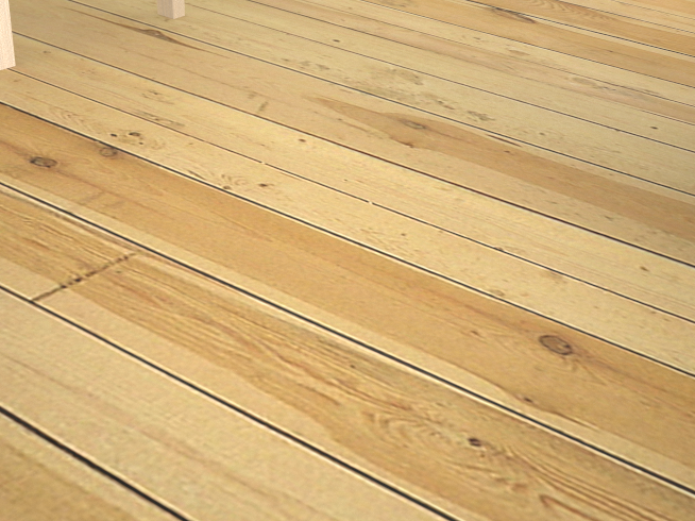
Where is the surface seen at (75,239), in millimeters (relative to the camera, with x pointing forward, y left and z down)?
(808, 233, -18)

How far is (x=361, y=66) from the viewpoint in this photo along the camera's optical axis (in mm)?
1266

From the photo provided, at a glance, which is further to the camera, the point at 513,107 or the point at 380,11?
the point at 380,11

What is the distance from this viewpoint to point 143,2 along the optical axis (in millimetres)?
1421

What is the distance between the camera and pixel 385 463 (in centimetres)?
61

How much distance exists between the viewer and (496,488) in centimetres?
60

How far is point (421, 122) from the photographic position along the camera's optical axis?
1.11 metres

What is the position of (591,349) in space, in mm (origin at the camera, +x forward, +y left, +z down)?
(746, -191, 69)

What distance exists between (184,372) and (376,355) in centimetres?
14

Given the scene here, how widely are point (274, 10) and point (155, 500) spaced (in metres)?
1.04

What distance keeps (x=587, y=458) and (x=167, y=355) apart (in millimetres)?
299

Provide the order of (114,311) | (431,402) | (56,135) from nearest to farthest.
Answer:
(431,402) → (114,311) → (56,135)

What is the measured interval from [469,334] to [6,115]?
0.58 meters

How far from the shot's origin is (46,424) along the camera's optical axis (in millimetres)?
611

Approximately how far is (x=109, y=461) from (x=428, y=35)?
3.24 feet

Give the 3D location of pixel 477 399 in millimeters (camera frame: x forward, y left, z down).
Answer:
(678, -92, 98)

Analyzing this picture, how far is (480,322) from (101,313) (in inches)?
11.7

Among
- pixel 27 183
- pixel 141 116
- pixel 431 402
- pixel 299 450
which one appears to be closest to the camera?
pixel 299 450

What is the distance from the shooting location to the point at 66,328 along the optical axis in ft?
2.30

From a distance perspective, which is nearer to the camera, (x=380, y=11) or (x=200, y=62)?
(x=200, y=62)

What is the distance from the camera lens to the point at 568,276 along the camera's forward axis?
0.84 m

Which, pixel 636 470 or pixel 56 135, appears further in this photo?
pixel 56 135

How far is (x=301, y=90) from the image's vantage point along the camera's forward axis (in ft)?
3.82
